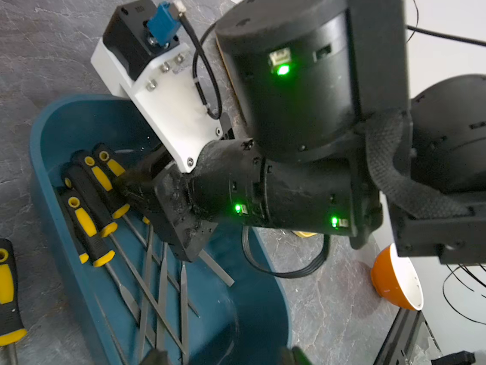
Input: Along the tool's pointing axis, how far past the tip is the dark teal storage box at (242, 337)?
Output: Something like 13.6 cm.
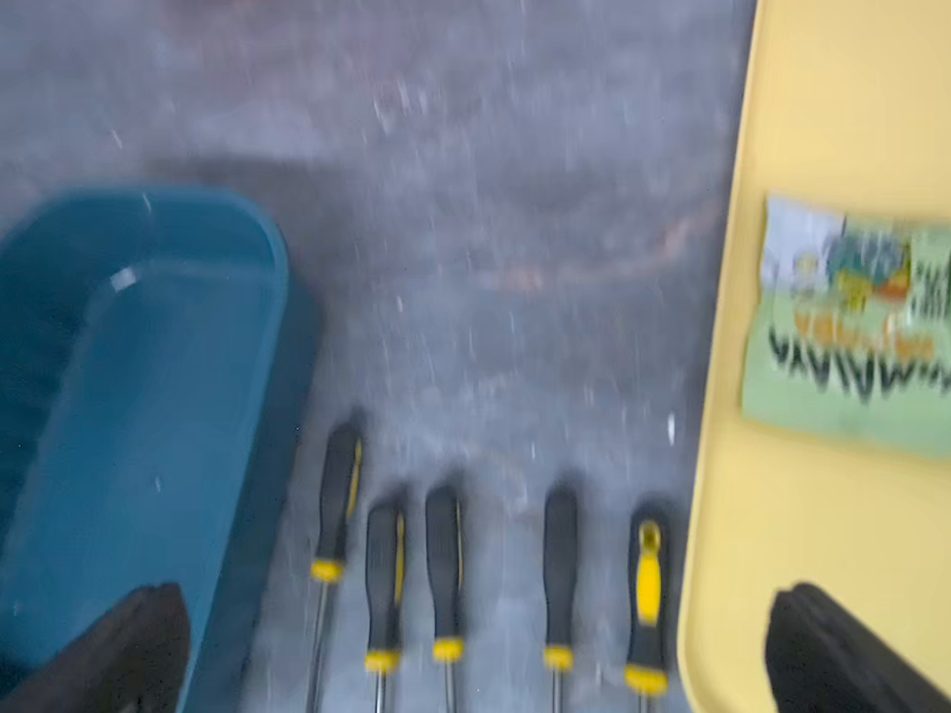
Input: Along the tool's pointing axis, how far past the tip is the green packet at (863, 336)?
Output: Something like 16.5 cm.
